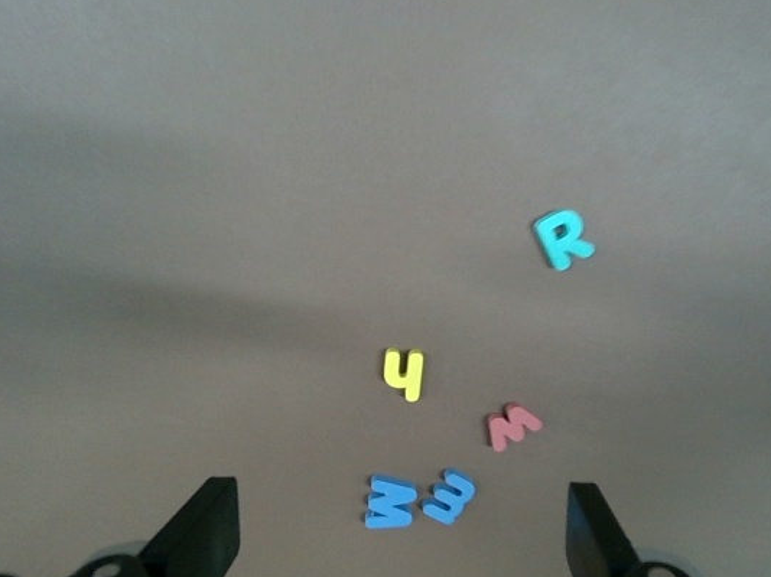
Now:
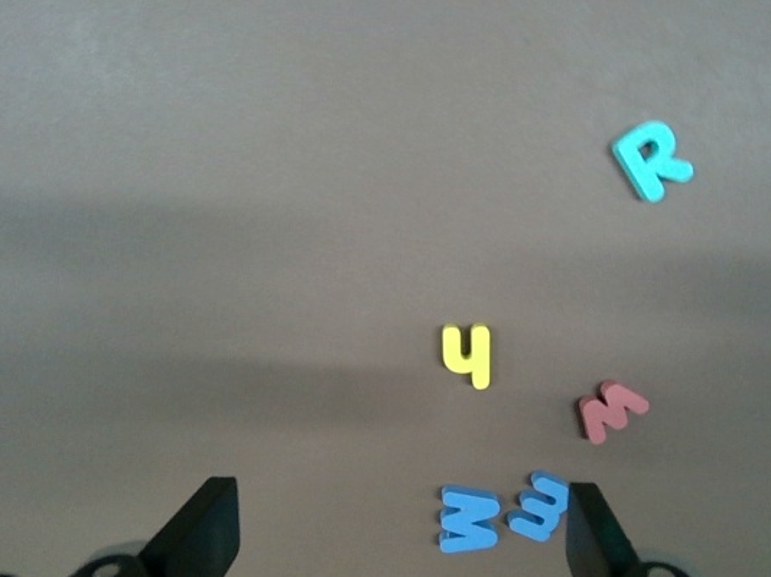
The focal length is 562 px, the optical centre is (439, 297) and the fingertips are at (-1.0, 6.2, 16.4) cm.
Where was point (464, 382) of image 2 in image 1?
[398, 394]
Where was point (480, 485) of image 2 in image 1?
[402, 476]
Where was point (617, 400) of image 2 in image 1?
[517, 418]
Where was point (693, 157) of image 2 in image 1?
[595, 239]
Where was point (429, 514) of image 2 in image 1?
[358, 496]
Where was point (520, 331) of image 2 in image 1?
[448, 356]
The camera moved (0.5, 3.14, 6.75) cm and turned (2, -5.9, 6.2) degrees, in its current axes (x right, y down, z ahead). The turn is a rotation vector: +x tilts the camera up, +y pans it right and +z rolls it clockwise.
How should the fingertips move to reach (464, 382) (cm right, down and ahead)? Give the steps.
Same point in image 1: (398, 394)
Lens distortion: small
Corrected for the turn = (398, 394) rotated by (-2, 5.9, -6.2) degrees = (468, 415)
Shift in y = 415 − 382 = 33 px
Pixels from centre = 415 − 297 = 118 px
Depth = (focal length × move down − pixels from centre × move ahead) ÷ shift = (562 × 3.14 − 118 × 6.75) ÷ 33 = (1764.68 − 796.5) ÷ 33 = 968.18 ÷ 33 = 29.3 cm
Right of the camera = (x − centre x) × depth ÷ focal length = (464 − 439) × 29.3 ÷ 562 = 1.3 cm
Down from the camera = (y − centre y) × depth ÷ focal length = (382 − 297) × 29.3 ÷ 562 = 4.4 cm
From the fingertips = (right, down, depth) − fingertips = (1.3, 4.4, 29.3) − (-1.0, 6.2, 16.4) = (2.3, -1.8, 12.9) cm
If I closed now, would that point be between the fingertips? no
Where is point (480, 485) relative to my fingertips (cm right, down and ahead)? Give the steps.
Same point in image 1: (402, 476)
Lens distortion: small
Corrected for the turn = (402, 476) rotated by (-2, 5.9, -6.2) degrees = (481, 498)
Shift in y = 498 − 485 = 13 px
Pixels from centre = 498 − 297 = 201 px
Depth = (focal length × move down − pixels from centre × move ahead) ÷ shift = (562 × 3.14 − 201 × 6.75) ÷ 13 = (1764.68 − 1356.75) ÷ 13 = 407.93 ÷ 13 = 31.4 cm
Right of the camera = (x − centre x) × depth ÷ focal length = (480 − 439) × 31.4 ÷ 562 = 2.3 cm
Down from the camera = (y − centre y) × depth ÷ focal length = (485 − 297) × 31.4 ÷ 562 = 10.5 cm
From the fingertips = (right, down, depth) − fingertips = (2.3, 10.5, 31.4) − (-1.0, 6.2, 16.4) = (3.3, 4.3, 15.0) cm
If I closed now, would that point be between the fingertips? no
